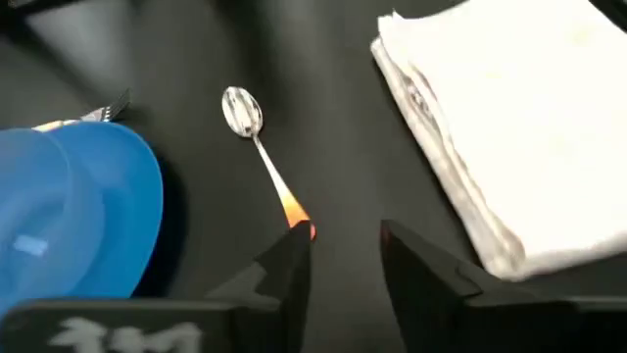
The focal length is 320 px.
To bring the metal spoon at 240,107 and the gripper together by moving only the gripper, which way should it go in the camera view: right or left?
left
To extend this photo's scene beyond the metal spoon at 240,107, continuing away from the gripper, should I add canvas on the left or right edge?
left
